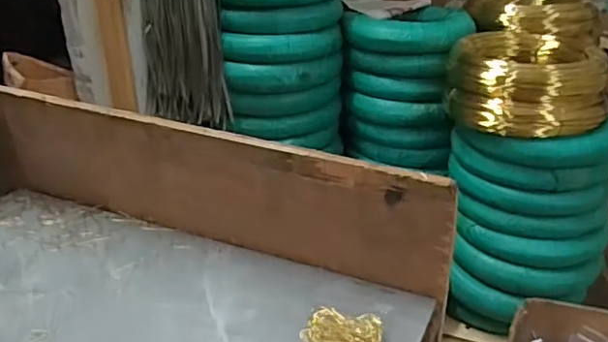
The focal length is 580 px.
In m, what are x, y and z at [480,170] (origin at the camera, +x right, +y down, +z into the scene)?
(0.500, -0.002, 1.612)

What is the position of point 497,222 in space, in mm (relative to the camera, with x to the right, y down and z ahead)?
(546, 145, 1610)

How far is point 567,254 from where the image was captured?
1.554 m

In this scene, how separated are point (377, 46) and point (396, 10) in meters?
0.292

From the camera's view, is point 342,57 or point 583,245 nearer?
point 583,245

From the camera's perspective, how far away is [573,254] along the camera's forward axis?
155.6 centimetres

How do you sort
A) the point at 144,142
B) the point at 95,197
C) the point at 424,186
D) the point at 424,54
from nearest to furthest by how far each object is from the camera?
the point at 424,186 → the point at 144,142 → the point at 95,197 → the point at 424,54

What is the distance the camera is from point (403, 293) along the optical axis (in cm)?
63.7

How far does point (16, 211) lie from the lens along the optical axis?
2.669ft

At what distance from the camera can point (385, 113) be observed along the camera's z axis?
1842 mm

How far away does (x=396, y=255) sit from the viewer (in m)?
0.631

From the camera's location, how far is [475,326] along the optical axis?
166.7 centimetres

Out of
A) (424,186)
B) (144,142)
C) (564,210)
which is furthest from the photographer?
(564,210)

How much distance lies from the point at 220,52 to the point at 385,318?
1230mm

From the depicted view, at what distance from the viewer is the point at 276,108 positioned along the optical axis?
5.717 feet

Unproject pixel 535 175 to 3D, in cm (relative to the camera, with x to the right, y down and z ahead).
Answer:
(62.4, 1.4, 152.3)

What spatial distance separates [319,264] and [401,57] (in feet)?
3.809

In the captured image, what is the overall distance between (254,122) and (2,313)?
116.6 centimetres

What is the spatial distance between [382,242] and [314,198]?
9.0 cm

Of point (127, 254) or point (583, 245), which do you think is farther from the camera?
point (583, 245)

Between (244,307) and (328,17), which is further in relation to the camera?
(328,17)

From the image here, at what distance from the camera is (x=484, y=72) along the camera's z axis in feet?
5.163

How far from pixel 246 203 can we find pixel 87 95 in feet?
4.258
